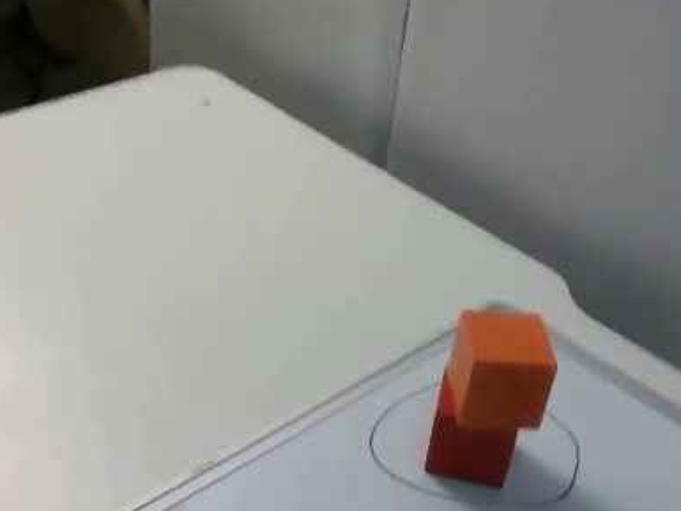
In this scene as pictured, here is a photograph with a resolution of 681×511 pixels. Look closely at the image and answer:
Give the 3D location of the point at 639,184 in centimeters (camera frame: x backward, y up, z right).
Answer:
(-86.8, 5.4, 23.1)

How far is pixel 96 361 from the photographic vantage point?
28.73 inches

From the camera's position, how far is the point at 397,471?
66.8 centimetres

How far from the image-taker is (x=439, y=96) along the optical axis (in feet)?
3.273

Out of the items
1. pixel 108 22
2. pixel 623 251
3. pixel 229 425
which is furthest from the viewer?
pixel 108 22

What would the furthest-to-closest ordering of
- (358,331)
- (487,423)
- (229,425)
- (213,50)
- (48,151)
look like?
(213,50) → (48,151) → (358,331) → (229,425) → (487,423)

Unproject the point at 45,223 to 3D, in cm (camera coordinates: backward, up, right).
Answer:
(-86.7, 2.6, -23.9)

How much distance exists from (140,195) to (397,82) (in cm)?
27.2

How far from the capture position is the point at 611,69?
0.857 m

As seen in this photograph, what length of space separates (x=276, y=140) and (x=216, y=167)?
3.19 inches

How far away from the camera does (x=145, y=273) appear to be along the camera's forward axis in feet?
2.712

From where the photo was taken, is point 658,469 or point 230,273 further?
point 230,273

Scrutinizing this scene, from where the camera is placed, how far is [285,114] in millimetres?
1084

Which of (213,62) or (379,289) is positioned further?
(213,62)

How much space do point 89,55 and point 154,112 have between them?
41.53 inches

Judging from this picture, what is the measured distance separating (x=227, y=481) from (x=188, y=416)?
2.70 inches

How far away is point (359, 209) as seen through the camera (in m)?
0.947

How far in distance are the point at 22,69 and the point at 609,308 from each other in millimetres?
1800

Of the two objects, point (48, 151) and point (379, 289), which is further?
point (48, 151)

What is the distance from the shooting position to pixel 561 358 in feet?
2.587

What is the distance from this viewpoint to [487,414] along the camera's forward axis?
2.049 ft

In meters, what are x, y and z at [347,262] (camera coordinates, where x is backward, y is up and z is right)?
(-0.872, -0.006, 0.006)

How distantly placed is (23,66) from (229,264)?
165.2 centimetres
